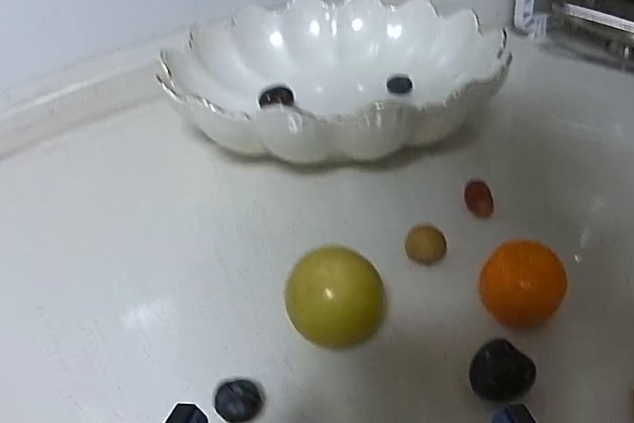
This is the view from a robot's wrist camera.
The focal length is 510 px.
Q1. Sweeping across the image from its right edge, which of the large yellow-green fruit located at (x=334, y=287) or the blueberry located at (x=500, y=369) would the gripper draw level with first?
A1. The blueberry

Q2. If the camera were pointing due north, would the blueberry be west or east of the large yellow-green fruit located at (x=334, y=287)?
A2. East

